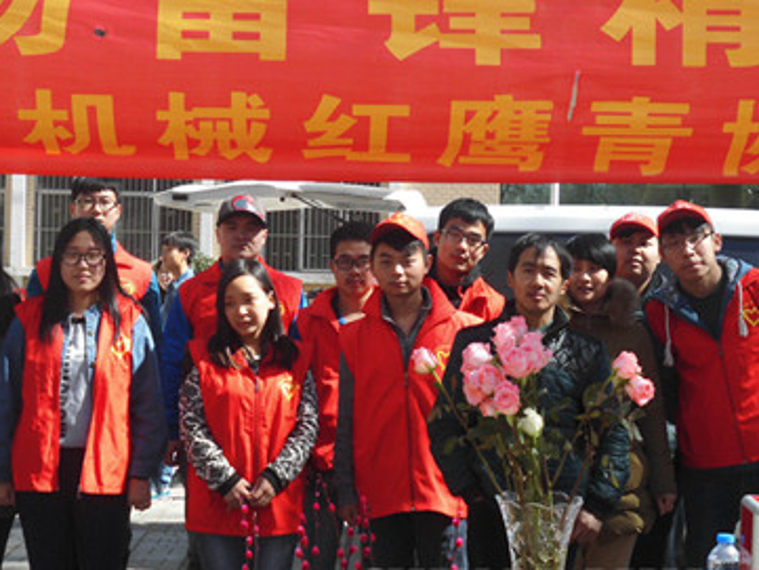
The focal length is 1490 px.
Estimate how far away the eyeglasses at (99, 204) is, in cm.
520.0
